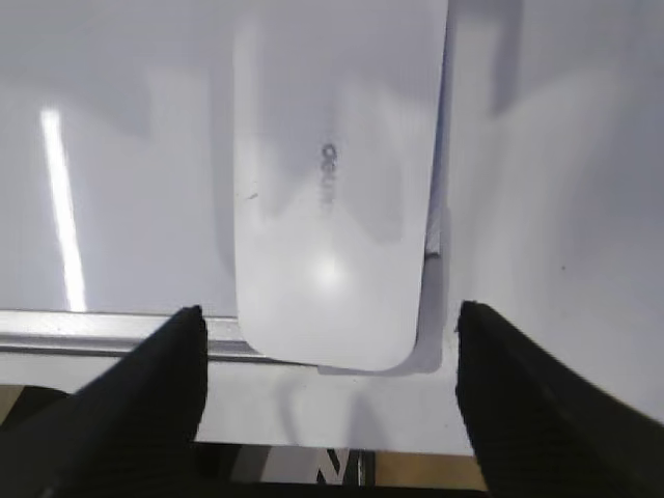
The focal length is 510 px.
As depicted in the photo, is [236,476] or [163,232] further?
[236,476]

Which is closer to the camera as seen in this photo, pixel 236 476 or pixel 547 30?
pixel 547 30

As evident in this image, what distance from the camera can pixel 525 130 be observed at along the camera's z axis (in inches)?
7.32

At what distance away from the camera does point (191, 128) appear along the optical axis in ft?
0.64

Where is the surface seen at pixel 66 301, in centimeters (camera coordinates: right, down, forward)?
(-11.3, 3.0, 21.7)

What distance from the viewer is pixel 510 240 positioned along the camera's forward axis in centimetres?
19.7

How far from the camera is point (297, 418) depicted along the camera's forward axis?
22.8cm

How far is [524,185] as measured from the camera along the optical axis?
19.1 cm

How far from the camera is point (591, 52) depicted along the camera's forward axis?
0.581 ft

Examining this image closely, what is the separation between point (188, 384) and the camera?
107mm

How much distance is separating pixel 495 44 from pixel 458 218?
2.51 inches

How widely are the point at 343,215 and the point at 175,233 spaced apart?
84 millimetres

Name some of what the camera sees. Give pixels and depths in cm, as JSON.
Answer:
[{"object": "board", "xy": [114, 156], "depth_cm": 20.2}]

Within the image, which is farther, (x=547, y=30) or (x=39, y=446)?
(x=547, y=30)

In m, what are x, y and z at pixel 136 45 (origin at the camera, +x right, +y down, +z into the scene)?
(-0.073, -0.068, 0.190)

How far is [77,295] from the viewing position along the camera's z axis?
0.22 meters

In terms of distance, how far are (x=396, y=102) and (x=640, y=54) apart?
94 mm

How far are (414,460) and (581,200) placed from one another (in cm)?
13.3
